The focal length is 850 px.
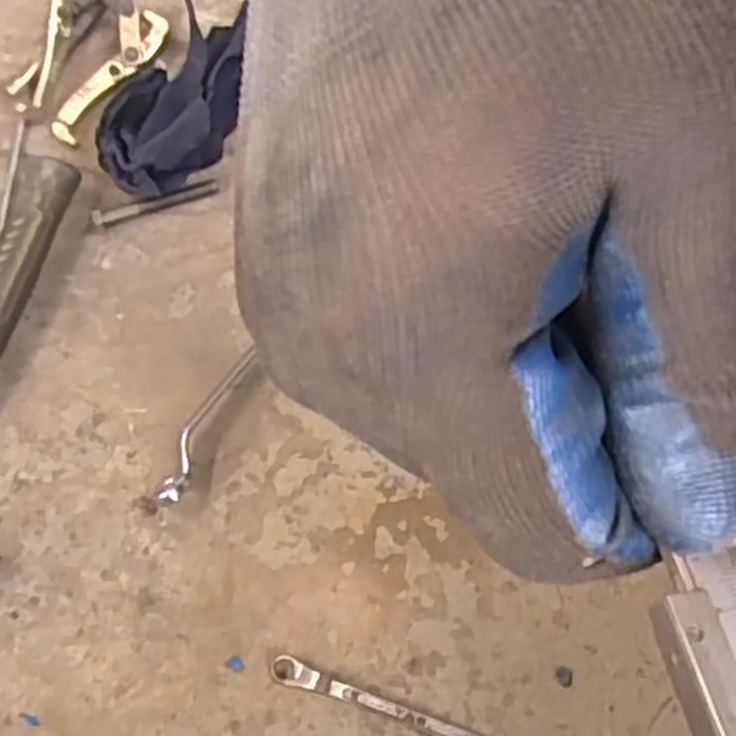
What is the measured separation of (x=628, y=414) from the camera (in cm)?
14.0

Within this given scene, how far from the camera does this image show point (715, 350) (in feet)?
0.433

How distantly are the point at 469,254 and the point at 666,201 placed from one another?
0.029 m

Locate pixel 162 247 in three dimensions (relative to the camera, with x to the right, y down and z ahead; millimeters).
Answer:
(-154, -87, 643)

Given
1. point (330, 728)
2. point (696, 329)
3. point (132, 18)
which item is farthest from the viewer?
point (132, 18)

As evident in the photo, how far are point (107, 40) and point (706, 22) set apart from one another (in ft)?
2.165

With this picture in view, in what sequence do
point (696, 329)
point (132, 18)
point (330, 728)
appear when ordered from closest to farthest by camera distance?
1. point (696, 329)
2. point (330, 728)
3. point (132, 18)

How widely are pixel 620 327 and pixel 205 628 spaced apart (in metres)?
0.481

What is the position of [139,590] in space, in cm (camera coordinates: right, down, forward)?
(-15.6, 15.3, 56.1)

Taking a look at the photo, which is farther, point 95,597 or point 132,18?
point 132,18

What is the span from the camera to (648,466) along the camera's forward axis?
0.141 meters

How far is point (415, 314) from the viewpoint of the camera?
0.412 feet

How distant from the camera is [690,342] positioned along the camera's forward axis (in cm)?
13.1

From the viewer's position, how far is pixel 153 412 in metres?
0.604

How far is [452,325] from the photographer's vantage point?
12.6cm

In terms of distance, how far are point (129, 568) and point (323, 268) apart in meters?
0.485

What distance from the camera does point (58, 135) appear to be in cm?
65.7

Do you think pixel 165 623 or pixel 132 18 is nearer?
pixel 165 623

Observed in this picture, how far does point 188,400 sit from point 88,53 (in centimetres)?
29.8

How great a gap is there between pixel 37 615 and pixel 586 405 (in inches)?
20.27

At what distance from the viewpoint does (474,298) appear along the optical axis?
125mm

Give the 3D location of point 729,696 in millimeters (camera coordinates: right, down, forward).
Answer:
(58, 53, 134)
